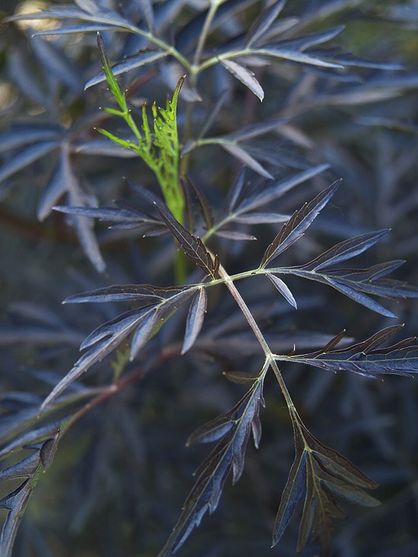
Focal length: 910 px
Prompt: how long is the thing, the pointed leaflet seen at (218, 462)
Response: My estimate is 8.3 cm.

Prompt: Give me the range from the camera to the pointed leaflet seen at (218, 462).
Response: Roughly 37.5 cm.

